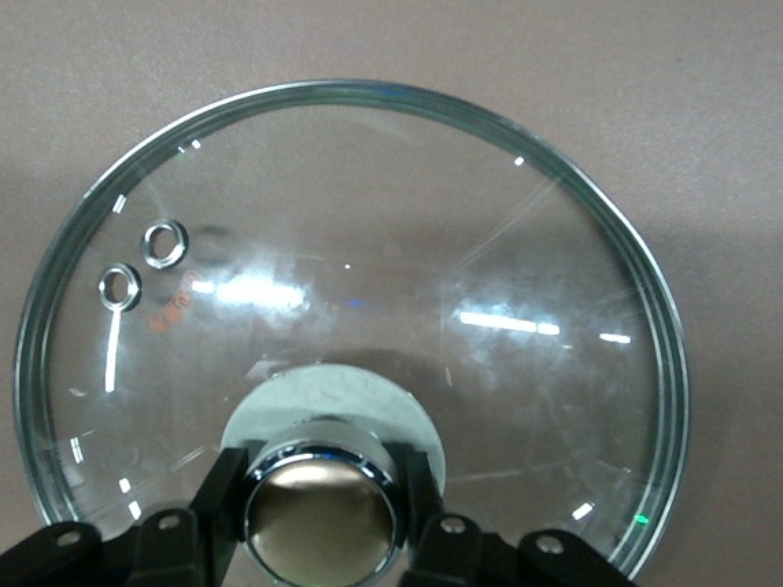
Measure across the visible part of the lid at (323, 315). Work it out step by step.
Physical span: about 23.4 cm
Endpoints: (30, 294), (681, 341)
Span in pixels = sqrt((681 - 30)^2 + (341 - 294)^2) = 653 px
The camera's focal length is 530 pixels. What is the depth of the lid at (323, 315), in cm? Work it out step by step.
Depth = focal length * physical span / span in pixels = 530 * 23.4 / 653 = 19.0 cm
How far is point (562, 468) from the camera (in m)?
0.196
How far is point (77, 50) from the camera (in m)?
0.180
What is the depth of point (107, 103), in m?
0.183
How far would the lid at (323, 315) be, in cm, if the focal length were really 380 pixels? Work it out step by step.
Depth = focal length * physical span / span in pixels = 380 * 23.4 / 653 = 13.6 cm
